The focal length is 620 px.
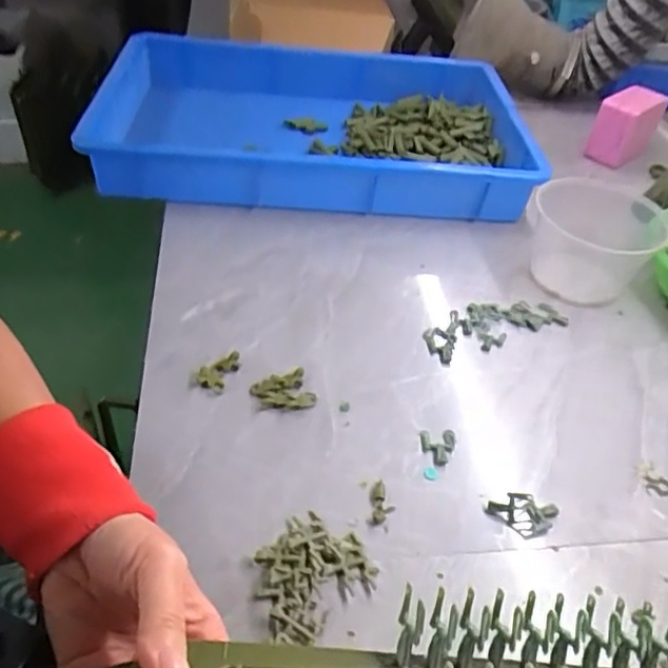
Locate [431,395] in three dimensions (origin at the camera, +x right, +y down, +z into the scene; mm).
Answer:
(89, 56, 564)

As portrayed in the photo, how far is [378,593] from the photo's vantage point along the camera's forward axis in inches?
16.85

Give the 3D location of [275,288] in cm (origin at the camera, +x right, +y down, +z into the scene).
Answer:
(-6.2, -4.9, 66.2)

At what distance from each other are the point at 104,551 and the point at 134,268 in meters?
1.64

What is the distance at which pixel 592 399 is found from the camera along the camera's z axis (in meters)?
0.58

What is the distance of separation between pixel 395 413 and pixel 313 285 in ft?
0.64

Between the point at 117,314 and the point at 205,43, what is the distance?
3.403 ft

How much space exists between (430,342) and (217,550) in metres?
0.29

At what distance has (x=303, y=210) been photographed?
0.78 metres

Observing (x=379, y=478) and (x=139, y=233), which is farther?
(x=139, y=233)

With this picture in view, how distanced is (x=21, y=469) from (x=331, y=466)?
0.781 ft

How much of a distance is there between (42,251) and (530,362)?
1.75 m

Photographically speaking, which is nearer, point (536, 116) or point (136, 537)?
point (136, 537)

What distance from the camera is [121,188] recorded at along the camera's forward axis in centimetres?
74.6

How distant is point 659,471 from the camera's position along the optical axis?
1.732ft

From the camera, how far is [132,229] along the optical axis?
1.87 meters

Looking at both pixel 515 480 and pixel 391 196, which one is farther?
pixel 391 196

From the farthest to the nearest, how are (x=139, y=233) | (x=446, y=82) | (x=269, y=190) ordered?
(x=139, y=233) → (x=446, y=82) → (x=269, y=190)

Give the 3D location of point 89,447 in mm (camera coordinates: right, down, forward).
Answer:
(-141, 65, 357)

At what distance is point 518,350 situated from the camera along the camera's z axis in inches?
24.65

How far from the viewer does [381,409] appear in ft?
1.79

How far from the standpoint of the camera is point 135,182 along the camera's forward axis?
74.2 cm

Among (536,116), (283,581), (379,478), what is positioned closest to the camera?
(283,581)
